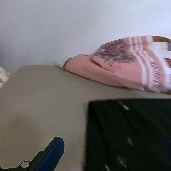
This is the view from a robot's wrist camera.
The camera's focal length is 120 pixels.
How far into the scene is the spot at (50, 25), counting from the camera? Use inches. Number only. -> 19.8
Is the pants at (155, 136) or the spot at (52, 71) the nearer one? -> pants at (155, 136)
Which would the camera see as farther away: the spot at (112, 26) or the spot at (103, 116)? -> spot at (112, 26)
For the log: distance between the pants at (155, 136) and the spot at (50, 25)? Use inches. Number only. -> 22.7
